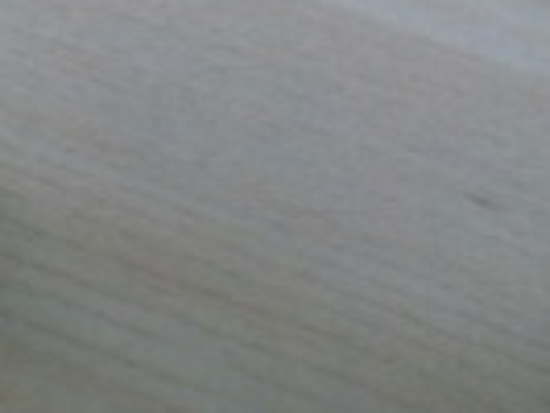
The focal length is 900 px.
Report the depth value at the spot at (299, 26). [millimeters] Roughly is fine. 112 mm or so.
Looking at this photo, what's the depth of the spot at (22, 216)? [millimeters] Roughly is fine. Its depth is about 102 mm.
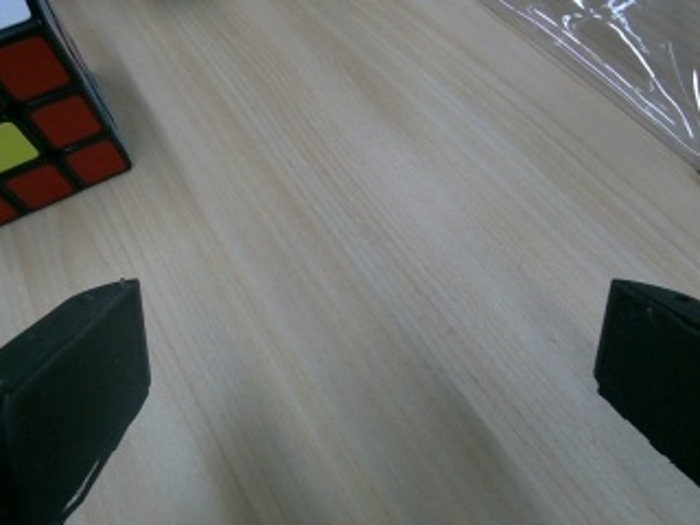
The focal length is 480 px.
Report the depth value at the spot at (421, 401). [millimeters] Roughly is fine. 129 mm or so.
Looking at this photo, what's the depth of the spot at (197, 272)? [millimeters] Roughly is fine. Its depth is about 146 mm.
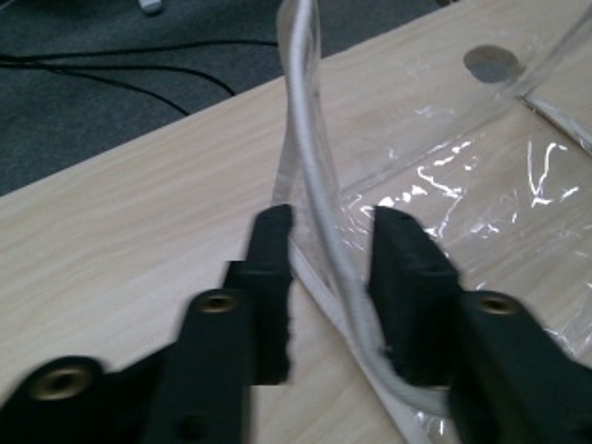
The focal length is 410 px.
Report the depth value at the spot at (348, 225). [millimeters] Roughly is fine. 297 mm or so.
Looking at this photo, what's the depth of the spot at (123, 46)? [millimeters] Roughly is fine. Its depth is about 1374 mm.
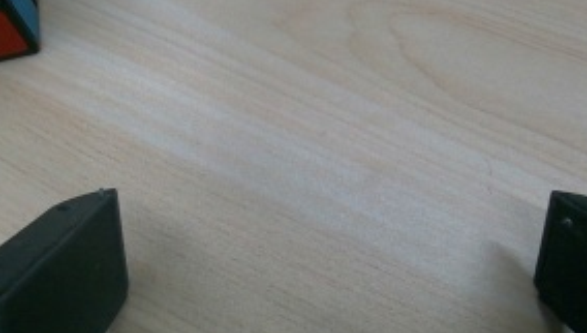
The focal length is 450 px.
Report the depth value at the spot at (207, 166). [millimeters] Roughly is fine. 112 mm or so.
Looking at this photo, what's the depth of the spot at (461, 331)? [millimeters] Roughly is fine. Its depth is about 93 mm.
